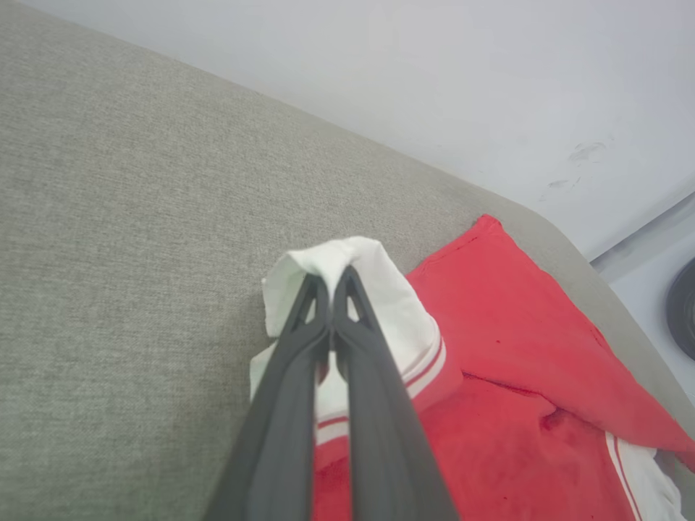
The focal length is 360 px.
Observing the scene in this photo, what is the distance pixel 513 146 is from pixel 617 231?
61.0 cm

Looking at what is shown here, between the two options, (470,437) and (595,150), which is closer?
(470,437)

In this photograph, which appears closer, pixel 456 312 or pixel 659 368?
pixel 456 312

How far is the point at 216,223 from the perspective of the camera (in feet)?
0.667

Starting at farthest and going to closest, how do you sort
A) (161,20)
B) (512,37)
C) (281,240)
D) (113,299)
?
(512,37)
(161,20)
(281,240)
(113,299)

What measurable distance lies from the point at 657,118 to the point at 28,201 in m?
1.064

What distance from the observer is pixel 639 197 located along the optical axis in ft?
3.120

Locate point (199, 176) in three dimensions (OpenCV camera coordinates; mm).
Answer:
(-93, -53, 220)

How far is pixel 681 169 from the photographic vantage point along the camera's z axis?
2.953 feet

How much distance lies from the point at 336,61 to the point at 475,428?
1.691ft

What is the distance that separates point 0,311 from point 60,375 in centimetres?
3.3

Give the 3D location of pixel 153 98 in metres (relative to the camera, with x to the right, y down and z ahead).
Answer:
(-0.144, -0.120, 0.256)

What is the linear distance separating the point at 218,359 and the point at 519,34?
25.93 inches

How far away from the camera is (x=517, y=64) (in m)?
0.588

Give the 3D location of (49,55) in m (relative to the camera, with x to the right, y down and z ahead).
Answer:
(-0.207, -0.142, 0.230)

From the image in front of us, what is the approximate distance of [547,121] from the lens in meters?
0.696

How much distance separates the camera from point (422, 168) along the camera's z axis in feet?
1.500

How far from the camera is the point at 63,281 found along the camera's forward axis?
143 mm

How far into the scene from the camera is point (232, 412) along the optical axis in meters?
0.149

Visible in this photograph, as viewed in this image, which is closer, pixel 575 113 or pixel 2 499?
pixel 2 499

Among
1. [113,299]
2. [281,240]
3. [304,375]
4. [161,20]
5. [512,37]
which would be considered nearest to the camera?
[304,375]

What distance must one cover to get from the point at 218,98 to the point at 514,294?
32.2 cm

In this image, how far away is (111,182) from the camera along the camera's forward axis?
18.4 centimetres
